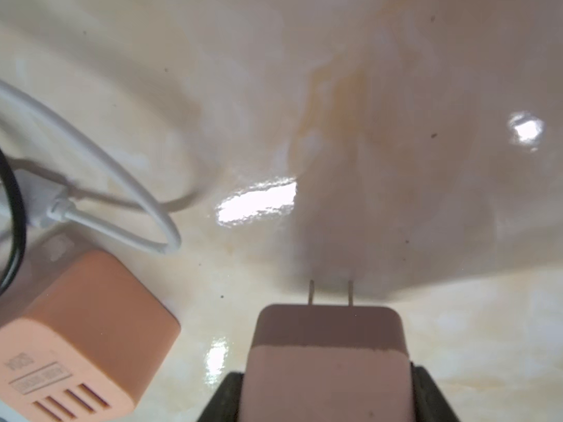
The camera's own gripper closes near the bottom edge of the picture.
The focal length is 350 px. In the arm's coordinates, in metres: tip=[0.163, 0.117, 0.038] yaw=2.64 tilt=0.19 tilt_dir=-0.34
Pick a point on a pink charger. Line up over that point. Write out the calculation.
Pink charger: pixel (326, 411)
Going straight down, the gripper lands at: (341, 301)
Error right in the image ≈ 0.004 m
Error up in the image ≈ 0.014 m, ignoring height (the point only appears below the landing spot because of the viewpoint)
Image right, in the arm's axes = (cos(yaw), sin(yaw)) = (cos(2.64), sin(2.64)) = (-0.877, 0.481)
Image up, in the arm's axes = (-sin(yaw), cos(yaw)) = (-0.481, -0.877)
Move = error right × image right + error up × image up = 0.004 × (-0.877, 0.481) + 0.014 × (-0.481, -0.877) = (-0.010, -0.010) m
New position = tip + move = (0.163, 0.117) + (-0.010, -0.010) = (0.153, 0.107) m
Distance to move = √((-0.010)² + (-0.010)²) = 0.014 m
Lined up before moving (within 0.02 m)? 0.014 < 0.02, so yes
